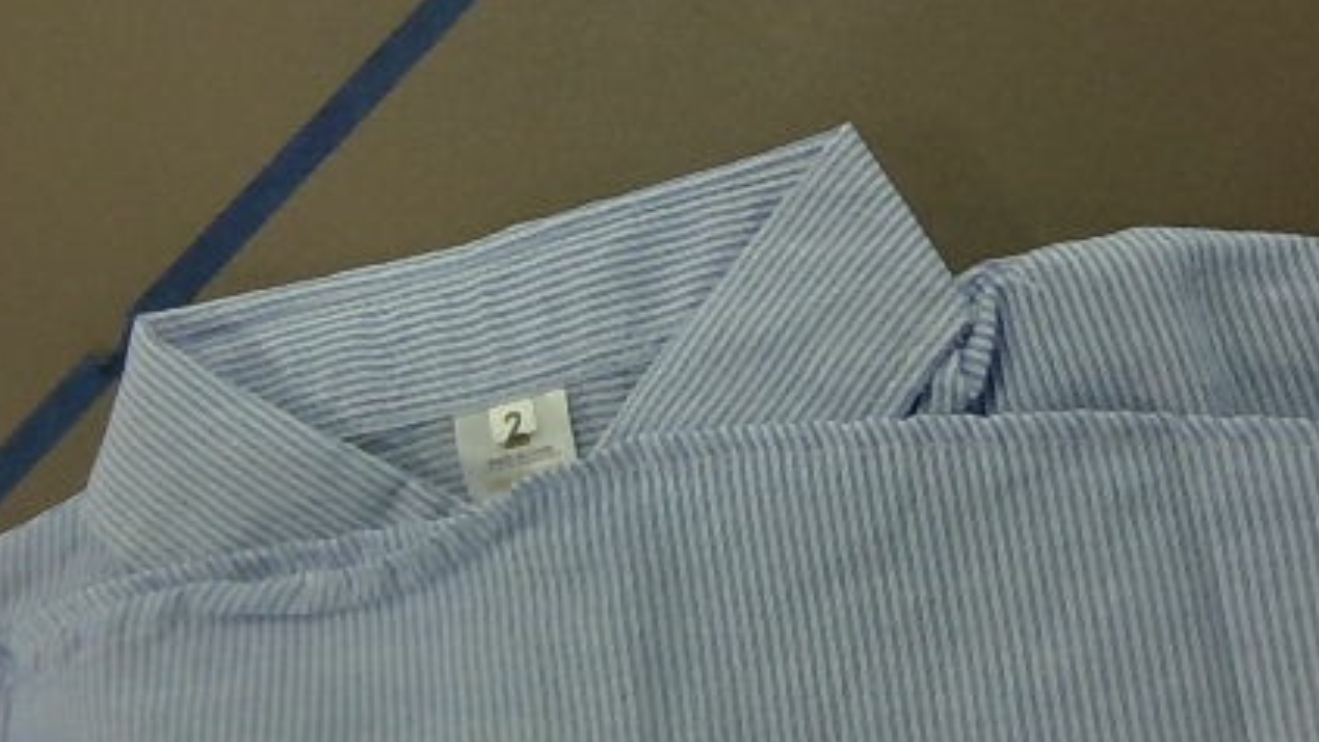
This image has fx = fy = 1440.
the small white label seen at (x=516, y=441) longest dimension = 2.4 cm.
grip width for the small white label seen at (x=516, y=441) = 1.6 cm.
